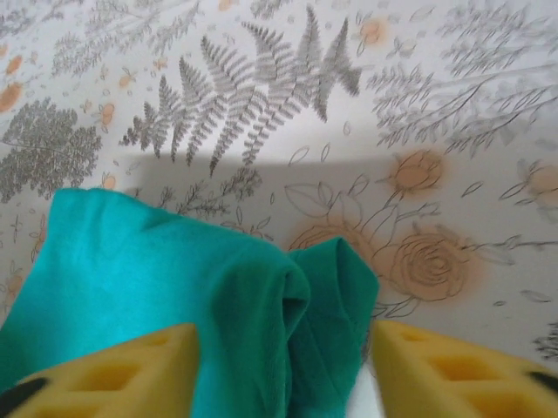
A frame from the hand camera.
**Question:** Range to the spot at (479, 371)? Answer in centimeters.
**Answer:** 6.8 cm.

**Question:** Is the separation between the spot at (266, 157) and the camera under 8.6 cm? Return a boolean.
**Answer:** False

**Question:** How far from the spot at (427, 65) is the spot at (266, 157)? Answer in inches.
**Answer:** 3.4 in.

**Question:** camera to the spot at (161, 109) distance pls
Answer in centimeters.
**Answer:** 21.8 cm.

